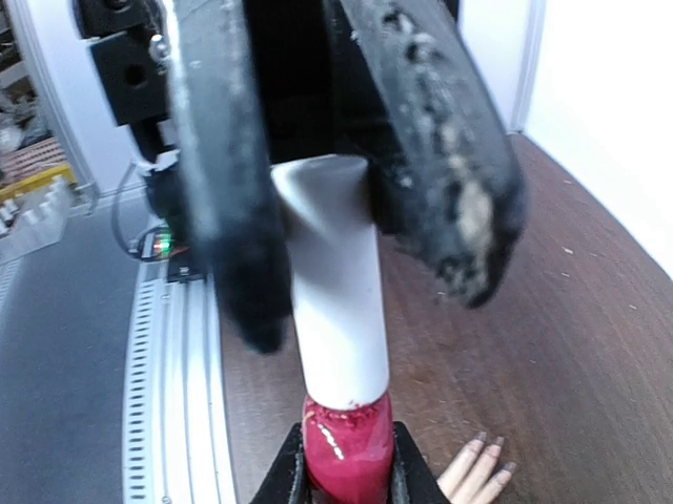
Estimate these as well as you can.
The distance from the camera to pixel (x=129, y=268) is 0.500 meters.
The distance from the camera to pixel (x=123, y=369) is 0.379 meters.
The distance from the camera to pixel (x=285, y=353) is 0.399 meters.
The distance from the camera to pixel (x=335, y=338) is 0.059 meters.
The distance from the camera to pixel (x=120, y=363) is 0.384 meters.
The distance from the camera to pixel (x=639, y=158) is 0.476 meters.
